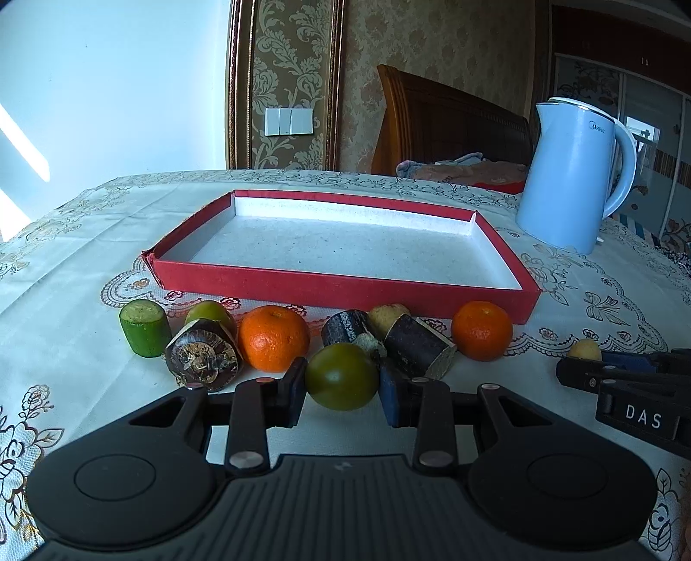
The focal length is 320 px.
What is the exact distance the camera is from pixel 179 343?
0.156 meters

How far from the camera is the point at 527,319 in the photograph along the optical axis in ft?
0.786

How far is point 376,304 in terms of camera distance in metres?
0.235

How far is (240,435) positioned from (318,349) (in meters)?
0.140

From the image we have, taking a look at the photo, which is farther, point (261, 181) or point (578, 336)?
point (261, 181)

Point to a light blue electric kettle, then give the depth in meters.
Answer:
[574, 177], 0.367 meters

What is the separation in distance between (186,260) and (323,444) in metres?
0.224

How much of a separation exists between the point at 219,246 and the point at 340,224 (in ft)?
0.485

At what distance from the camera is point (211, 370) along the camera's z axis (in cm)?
15.9

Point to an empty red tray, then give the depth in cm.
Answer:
(345,287), 23.0 cm

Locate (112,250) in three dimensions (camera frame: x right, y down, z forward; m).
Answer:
(-0.273, -0.044, 0.312)

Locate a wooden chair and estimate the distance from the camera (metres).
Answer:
[449, 125], 1.370 metres

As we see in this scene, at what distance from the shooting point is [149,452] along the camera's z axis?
0.180 feet

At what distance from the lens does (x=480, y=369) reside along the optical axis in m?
0.199

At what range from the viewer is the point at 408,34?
1.096 meters

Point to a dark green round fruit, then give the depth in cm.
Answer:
[342, 376], 13.3 cm

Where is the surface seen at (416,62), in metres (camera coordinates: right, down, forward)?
(0.341, -1.036, 1.201)

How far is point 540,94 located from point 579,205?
278.2cm

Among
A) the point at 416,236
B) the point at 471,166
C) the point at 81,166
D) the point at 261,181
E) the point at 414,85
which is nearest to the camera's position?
the point at 416,236

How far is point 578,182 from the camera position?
36.6 cm

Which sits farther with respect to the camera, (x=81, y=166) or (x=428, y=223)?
(x=81, y=166)
